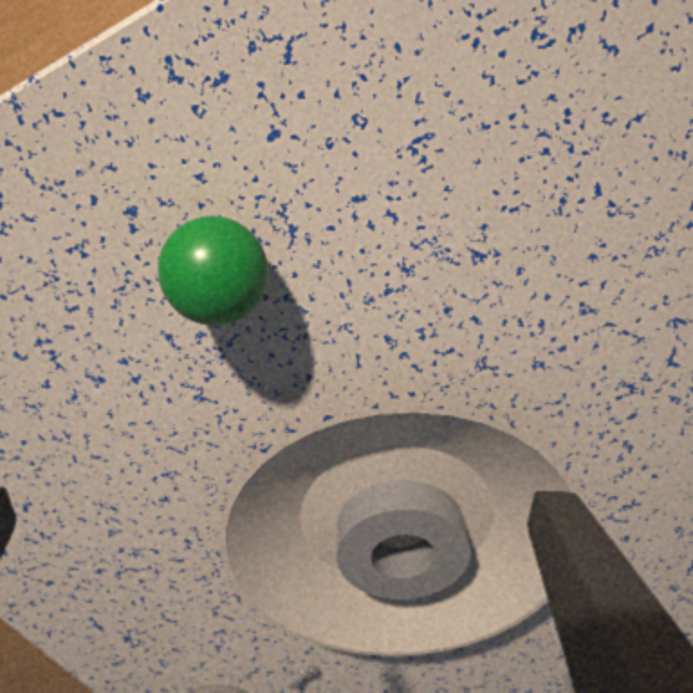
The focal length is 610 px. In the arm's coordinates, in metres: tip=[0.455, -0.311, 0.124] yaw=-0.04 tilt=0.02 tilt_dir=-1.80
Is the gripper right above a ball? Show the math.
Ball: pixel (213, 271)
Spot straight below the gripper: (306, 217)
Gap right in the image ≈ -0.029 m
Gap up in the image ≈ -0.006 m
Image right, in the arm's axes = (cos(yaw), sin(yaw)) = (cos(-0.04), sin(-0.04)) = (0.999, -0.040)
Image up, in the arm's axes = (-sin(yaw), cos(yaw)) = (0.040, 0.999)
Move = gap right × image right + gap up × image up = -0.029 × (0.999, -0.040) + (-0.006) × (0.040, 0.999) = (-0.029, -0.005) m
Goal = tip + move = (0.455, -0.311) + (-0.029, -0.005) = (0.426, -0.316) m
Length of the move = √((-0.029)² + (-0.005)²) = 0.029 m
Lined up (within 0.02 m)? 0.029 ≥ 0.02, so no
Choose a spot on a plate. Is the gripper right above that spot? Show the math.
Plate: pixel (352, 459)
Spot straight below the gripper: (306, 217)
Gap right in the image ≈ 0.021 m
Gap up in the image ≈ -0.118 m
Image right, in the arm's axes = (cos(yaw), sin(yaw)) = (cos(-0.04), sin(-0.04)) = (0.999, -0.040)
Image up, in the arm's axes = (-sin(yaw), cos(yaw)) = (0.040, 0.999)
Move = gap right × image right + gap up × image up = 0.021 × (0.999, -0.040) + (-0.118) × (0.040, 0.999) = (0.016, -0.119) m
Goal = tip + move = (0.455, -0.311) + (0.016, -0.119) = (0.471, -0.430) m
Length of the move = √(0.016² + (-0.119)²) = 0.120 m
Lined up (within 0.02 m)? 0.120 ≥ 0.02, so no
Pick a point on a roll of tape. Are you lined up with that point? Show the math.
Roll of tape: pixel (410, 562)
Spot straight below the gripper: (306, 217)
Gap right in the image ≈ 0.052 m
Gap up in the image ≈ -0.179 m
Image right, in the arm's axes = (cos(yaw), sin(yaw)) = (cos(-0.04), sin(-0.04)) = (0.999, -0.040)
Image up, in the arm's axes = (-sin(yaw), cos(yaw)) = (0.040, 0.999)
Move = gap right × image right + gap up × image up = 0.052 × (0.999, -0.040) + (-0.179) × (0.040, 0.999) = (0.045, -0.181) m
Goal = tip + move = (0.455, -0.311) + (0.045, -0.181) = (0.500, -0.492) m
Length of the move = √(0.045² + (-0.181)²) = 0.187 m
Lined up (within 0.02 m)? 0.187 ≥ 0.02, so no
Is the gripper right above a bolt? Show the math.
Bolt: pixel (298, 675)
Spot straight below the gripper: (306, 217)
Gap right in the image ≈ -0.008 m
Gap up in the image ≈ -0.299 m
Image right, in the arm's axes = (cos(yaw), sin(yaw)) = (cos(-0.04), sin(-0.04)) = (0.999, -0.040)
Image up, in the arm's axes = (-sin(yaw), cos(yaw)) = (0.040, 0.999)
Move = gap right × image right + gap up × image up = -0.008 × (0.999, -0.040) + (-0.299) × (0.040, 0.999) = (-0.020, -0.298) m
Goal = tip + move = (0.455, -0.311) + (-0.020, -0.298) = (0.435, -0.609) m
Length of the move = √((-0.020)² + (-0.298)²) = 0.299 m
Lined up (within 0.02 m)? 0.299 ≥ 0.02, so no
